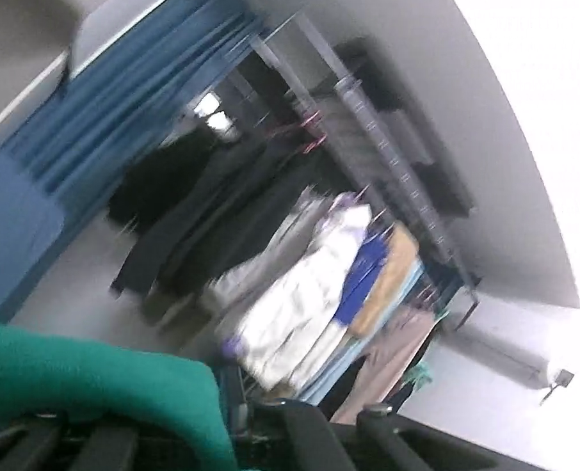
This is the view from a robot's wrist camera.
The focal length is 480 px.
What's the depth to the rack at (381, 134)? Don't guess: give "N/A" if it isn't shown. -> 7.0 feet
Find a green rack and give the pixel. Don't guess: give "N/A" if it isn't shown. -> N/A
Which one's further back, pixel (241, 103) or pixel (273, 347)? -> pixel (241, 103)
